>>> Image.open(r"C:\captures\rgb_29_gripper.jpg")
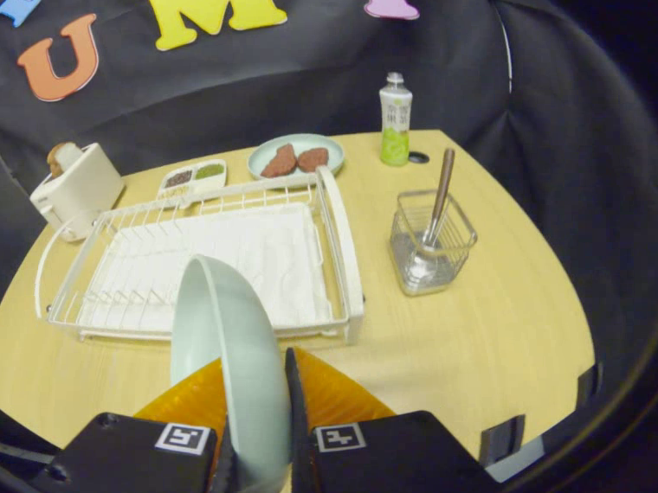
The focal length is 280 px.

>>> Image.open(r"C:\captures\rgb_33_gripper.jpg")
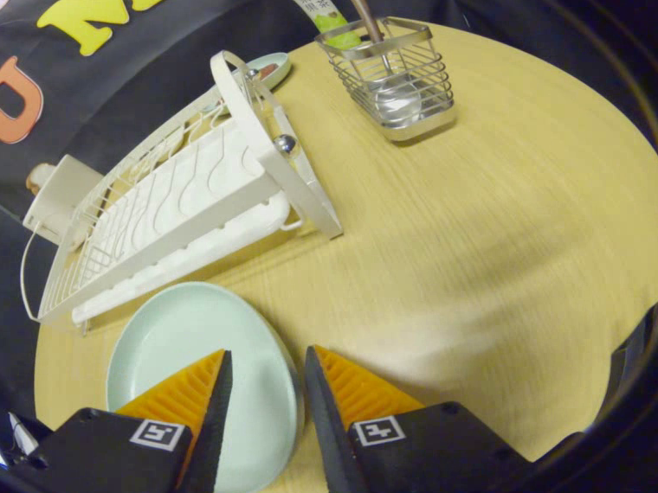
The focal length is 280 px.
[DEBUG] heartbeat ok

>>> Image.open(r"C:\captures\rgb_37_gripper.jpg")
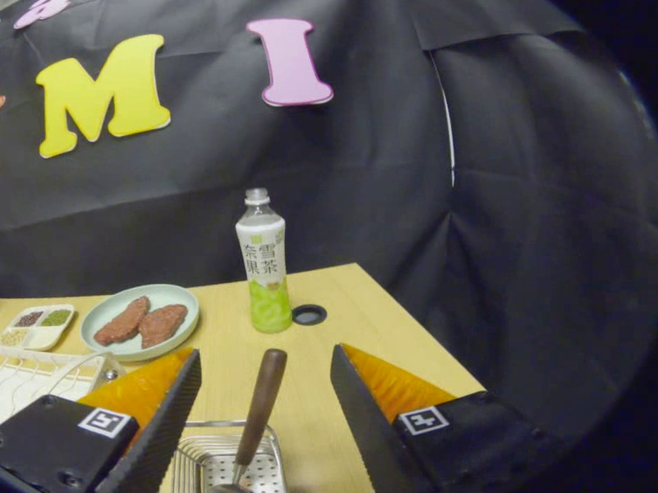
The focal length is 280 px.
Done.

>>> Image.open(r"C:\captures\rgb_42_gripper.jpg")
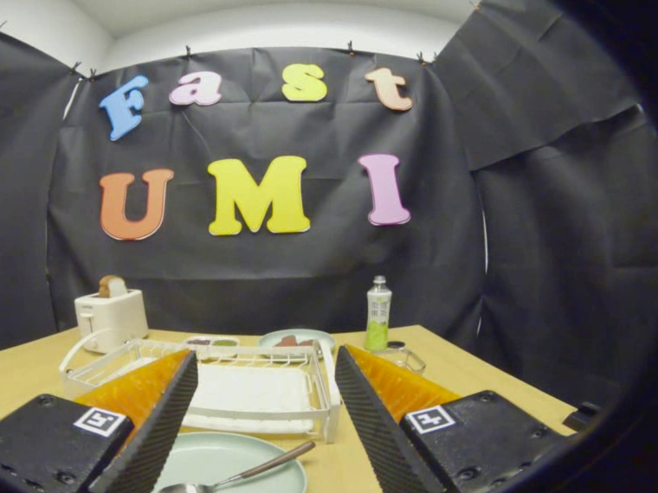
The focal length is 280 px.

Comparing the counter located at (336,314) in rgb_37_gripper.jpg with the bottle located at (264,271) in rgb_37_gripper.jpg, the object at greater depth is the counter.
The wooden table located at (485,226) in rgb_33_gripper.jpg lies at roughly 5.6 in from the camera.
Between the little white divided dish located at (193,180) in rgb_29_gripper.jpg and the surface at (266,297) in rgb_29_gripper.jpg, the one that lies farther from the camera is the little white divided dish located at (193,180) in rgb_29_gripper.jpg.
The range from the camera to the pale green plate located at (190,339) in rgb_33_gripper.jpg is 7.1 in.
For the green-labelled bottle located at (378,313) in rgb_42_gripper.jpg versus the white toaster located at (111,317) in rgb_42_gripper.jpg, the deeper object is the green-labelled bottle.
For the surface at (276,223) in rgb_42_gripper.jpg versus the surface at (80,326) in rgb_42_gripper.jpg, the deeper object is the surface at (276,223) in rgb_42_gripper.jpg.
